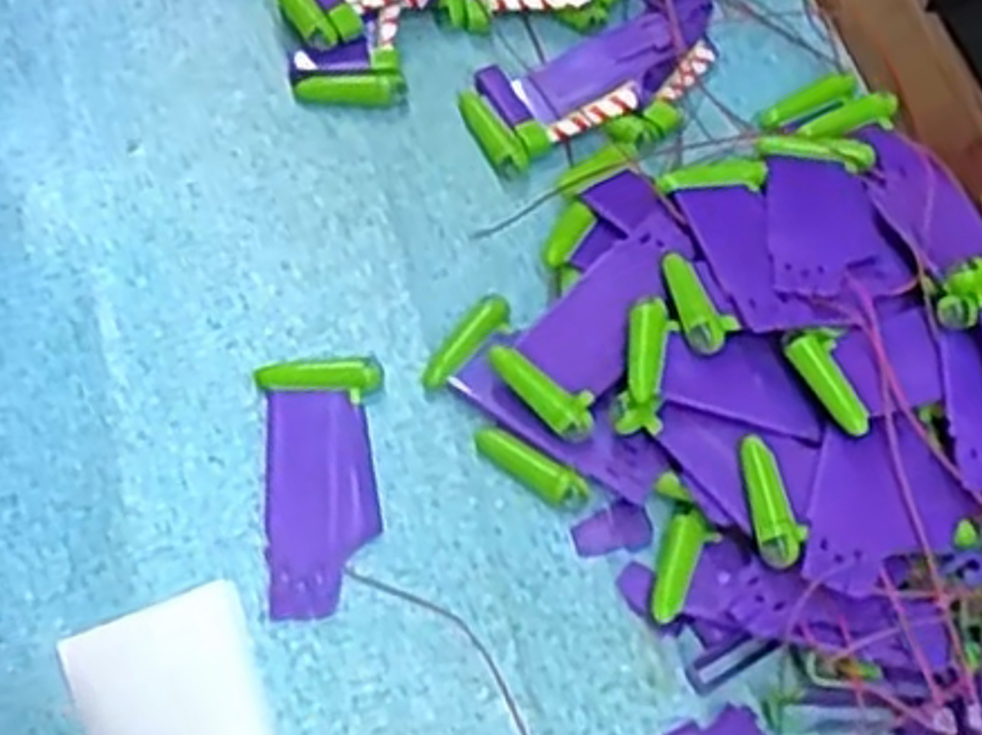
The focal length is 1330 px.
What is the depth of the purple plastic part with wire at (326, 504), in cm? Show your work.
Opposite edges: (313, 358), (328, 616)
True size ~ 8.8 cm
Size in pixels = sqrt((328 - 313)**2 + (616 - 358)**2) = 258 px
Distance from the camera = focal length * true size / size in pixels = 1330 * 8.8 / 258 = 45.4 cm
